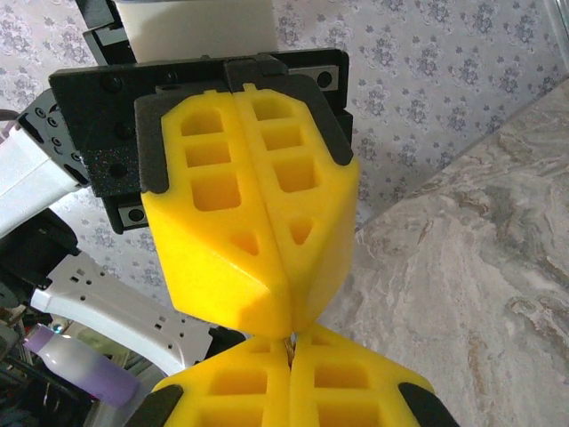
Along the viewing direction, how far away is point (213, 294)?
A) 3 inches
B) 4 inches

A

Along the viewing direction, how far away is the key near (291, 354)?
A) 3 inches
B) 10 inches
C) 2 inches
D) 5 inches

A

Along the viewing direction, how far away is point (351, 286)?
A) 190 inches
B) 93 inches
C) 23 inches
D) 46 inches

C

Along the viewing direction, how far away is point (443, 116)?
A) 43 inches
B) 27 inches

B

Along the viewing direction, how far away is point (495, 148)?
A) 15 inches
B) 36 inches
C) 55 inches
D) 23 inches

D

